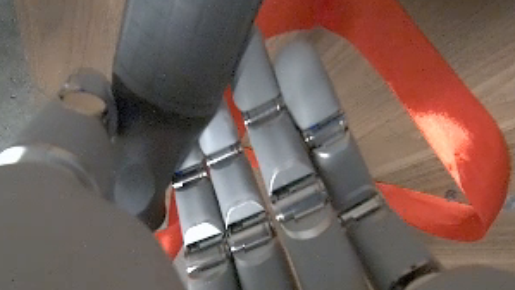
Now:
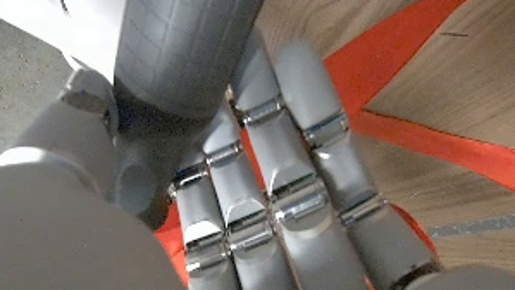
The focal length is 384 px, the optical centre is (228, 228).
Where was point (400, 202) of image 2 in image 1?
hidden
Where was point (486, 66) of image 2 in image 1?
hidden
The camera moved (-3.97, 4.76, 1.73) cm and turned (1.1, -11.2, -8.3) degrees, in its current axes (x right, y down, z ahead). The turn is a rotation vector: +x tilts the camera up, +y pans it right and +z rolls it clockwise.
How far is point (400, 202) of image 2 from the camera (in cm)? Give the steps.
Same point in image 1: hidden, so can't triangulate
Depth ≈ 52.6 cm
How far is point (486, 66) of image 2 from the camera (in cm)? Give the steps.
Same point in image 1: hidden, so can't triangulate
Depth ≈ 30.1 cm
